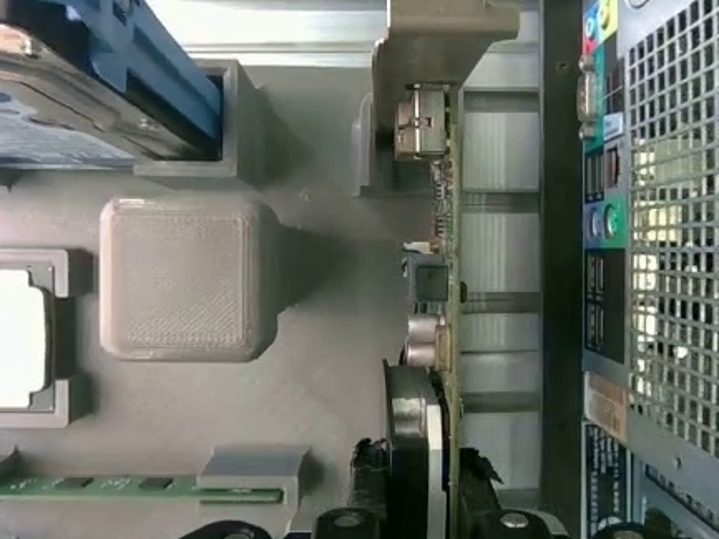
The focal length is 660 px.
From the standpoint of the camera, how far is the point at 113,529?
9.96 inches

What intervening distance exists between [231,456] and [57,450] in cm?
6.7

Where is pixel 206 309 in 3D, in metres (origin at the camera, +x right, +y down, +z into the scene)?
(-0.026, 0.007, 0.111)

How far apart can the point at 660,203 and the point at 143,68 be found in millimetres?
137

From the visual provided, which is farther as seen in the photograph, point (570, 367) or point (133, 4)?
point (570, 367)

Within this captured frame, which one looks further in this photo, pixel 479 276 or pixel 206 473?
pixel 479 276

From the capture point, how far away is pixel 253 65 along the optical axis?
25.0cm

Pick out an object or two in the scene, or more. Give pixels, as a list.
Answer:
- pale metal bracket (434, 25)

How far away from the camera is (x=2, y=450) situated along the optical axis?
0.252 meters

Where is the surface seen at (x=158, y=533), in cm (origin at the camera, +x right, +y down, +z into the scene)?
(-7.7, 10.1, 25.2)

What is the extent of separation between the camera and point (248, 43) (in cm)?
25.6

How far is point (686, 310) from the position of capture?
0.545 ft

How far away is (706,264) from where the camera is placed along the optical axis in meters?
0.154

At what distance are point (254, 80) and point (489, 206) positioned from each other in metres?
0.102

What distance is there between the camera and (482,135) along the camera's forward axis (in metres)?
0.255

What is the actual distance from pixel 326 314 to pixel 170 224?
0.144 m

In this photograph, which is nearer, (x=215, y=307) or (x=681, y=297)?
(x=215, y=307)

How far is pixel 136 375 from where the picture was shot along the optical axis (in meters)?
0.253
